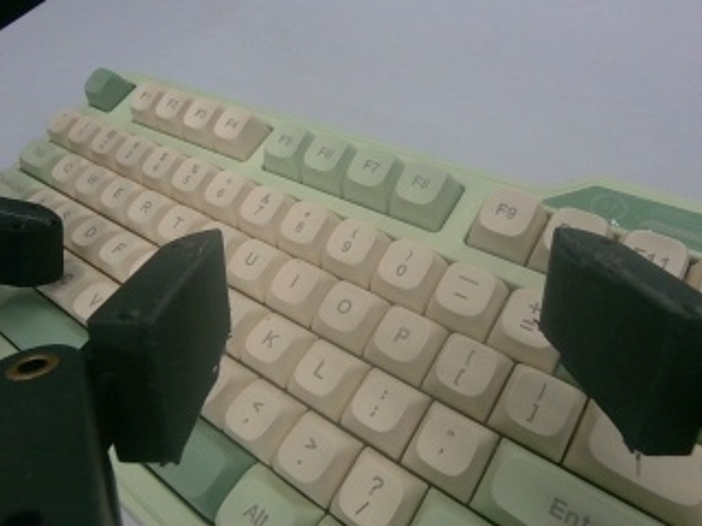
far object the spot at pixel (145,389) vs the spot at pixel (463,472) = The spot at pixel (463,472).
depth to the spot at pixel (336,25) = 29.1 cm.
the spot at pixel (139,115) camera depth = 21.6 cm.
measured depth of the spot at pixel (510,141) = 20.6 cm.
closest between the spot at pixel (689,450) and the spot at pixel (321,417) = The spot at pixel (689,450).
